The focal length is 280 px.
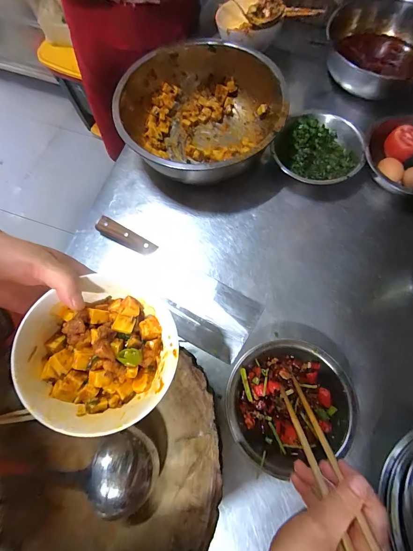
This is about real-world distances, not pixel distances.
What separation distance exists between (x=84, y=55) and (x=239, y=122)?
434 mm

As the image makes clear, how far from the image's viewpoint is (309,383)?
0.421 metres

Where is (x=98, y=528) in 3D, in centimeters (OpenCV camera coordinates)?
(-11.4, 26.8, 30.2)

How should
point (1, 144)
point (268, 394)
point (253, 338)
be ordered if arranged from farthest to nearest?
point (1, 144) → point (253, 338) → point (268, 394)

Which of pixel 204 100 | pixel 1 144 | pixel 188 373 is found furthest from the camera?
pixel 1 144

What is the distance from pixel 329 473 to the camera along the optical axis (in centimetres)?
27.9

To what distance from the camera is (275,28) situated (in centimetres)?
53.6

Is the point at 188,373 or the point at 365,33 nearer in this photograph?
the point at 188,373

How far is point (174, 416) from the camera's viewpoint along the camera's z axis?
0.340 metres

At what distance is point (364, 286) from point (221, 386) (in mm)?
292

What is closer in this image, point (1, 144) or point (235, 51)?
point (235, 51)

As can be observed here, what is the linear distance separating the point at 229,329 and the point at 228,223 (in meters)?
0.197

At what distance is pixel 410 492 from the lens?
0.334 m

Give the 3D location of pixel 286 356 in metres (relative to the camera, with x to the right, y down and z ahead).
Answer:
(0.121, 0.121, 0.427)

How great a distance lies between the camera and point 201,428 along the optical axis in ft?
1.096

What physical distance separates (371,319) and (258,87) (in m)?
0.480

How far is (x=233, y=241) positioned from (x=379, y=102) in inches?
17.95

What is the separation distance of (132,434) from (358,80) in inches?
29.46

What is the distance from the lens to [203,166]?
0.450 m

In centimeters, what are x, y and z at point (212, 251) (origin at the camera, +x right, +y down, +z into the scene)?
(1.1, -4.3, 51.2)

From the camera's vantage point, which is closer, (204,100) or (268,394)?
(268,394)

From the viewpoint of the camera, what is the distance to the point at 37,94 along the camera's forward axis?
62.80 inches

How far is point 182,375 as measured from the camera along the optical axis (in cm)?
35.4
